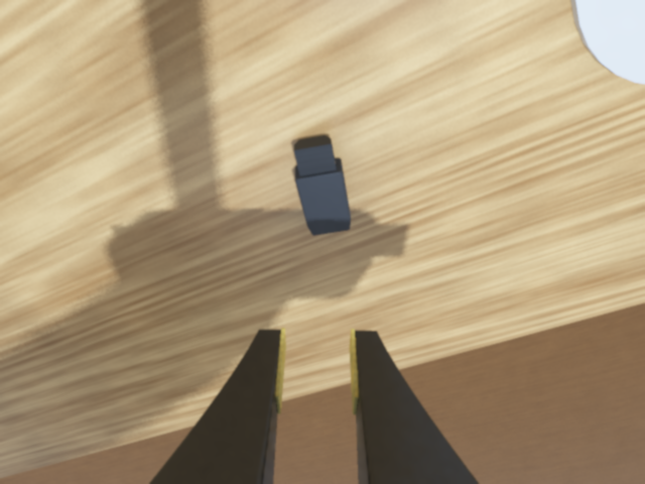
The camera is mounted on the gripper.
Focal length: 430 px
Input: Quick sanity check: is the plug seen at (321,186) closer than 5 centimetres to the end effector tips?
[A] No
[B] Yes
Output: A
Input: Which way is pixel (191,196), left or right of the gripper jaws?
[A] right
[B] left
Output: B
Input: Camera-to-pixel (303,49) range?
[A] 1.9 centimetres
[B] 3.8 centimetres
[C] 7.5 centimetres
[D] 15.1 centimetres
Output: D
